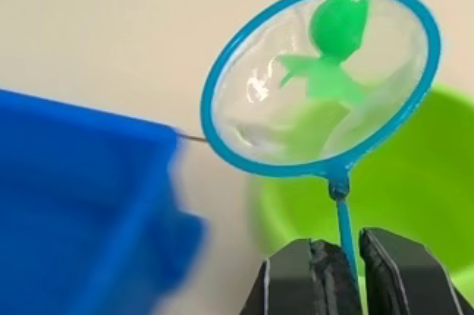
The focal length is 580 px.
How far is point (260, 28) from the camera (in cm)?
18.3
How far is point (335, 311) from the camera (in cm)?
7.1
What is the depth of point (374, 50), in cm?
16.7
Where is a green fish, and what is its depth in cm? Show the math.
Position in the image: (339, 19)
Opposite edges: (322, 99), (325, 1)
Size in pixels = √((325 - 322)² + (99 - 1)²) = 98 px
Actual size ≈ 2.9 cm
Distance = focal length × actual size / size in pixels = 580 × 2.9 / 98 = 17.2 cm
